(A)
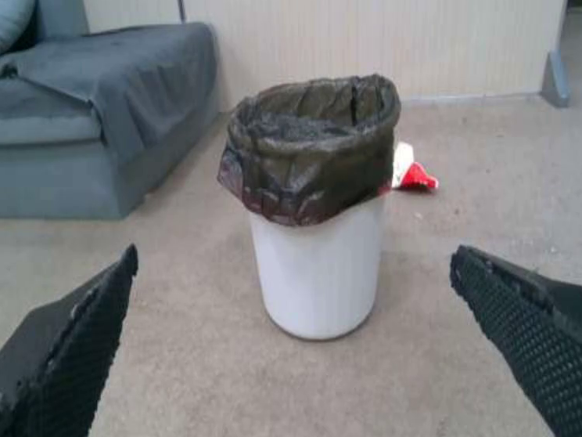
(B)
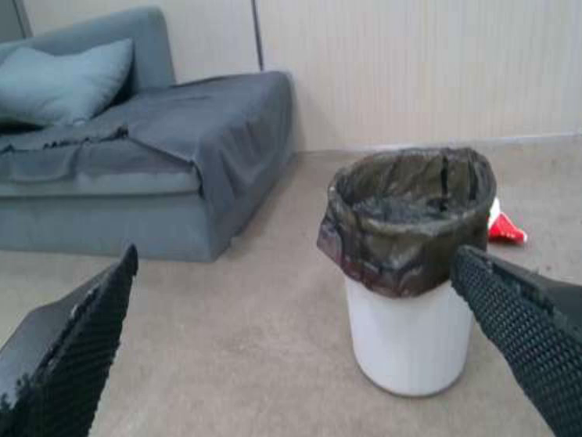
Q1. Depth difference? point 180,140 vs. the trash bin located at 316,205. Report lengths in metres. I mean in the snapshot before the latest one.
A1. 0.795

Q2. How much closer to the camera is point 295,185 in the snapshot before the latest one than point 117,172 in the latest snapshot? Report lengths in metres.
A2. 0.572

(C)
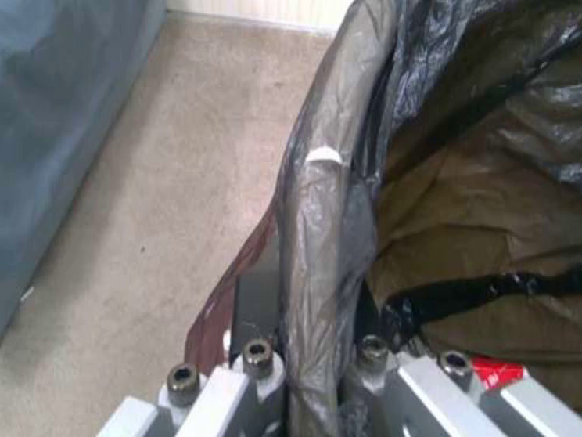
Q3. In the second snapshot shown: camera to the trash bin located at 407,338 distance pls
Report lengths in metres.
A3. 0.598

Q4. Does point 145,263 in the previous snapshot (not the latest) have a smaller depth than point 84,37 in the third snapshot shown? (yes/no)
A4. No

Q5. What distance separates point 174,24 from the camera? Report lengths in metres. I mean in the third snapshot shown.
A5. 0.916

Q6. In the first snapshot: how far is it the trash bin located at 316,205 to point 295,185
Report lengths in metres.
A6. 0.031

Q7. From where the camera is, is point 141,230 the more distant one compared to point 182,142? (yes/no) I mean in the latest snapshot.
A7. No

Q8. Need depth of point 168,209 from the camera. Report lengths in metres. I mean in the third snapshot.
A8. 0.627

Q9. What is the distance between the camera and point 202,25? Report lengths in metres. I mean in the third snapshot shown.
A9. 0.924

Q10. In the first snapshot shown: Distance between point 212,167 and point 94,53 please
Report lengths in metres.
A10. 0.409

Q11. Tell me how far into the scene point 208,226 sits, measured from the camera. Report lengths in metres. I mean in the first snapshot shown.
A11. 0.914

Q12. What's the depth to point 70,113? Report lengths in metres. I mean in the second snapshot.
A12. 1.366

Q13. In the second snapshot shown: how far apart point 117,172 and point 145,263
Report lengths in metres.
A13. 0.225

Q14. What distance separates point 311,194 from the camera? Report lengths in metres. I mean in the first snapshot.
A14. 0.485

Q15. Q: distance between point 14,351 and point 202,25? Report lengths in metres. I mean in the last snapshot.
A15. 0.665

